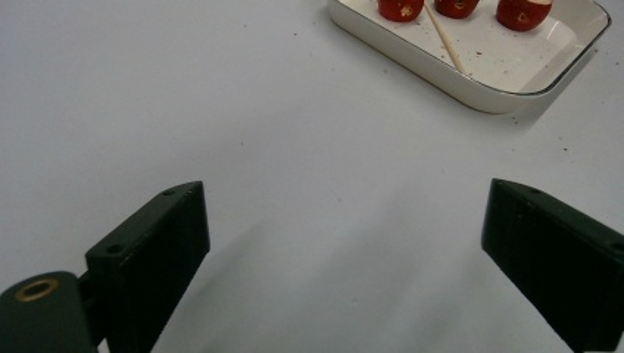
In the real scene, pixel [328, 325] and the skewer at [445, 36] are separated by 7 inches, point to point.
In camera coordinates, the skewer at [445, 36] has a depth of 8 inches.
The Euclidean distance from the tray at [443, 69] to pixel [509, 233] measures 4 inches.
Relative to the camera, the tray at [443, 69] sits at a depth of 6 inches.
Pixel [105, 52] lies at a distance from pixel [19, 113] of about 2 inches.
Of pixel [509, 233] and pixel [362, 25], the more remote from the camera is pixel [362, 25].
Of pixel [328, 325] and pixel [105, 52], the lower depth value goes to pixel [328, 325].
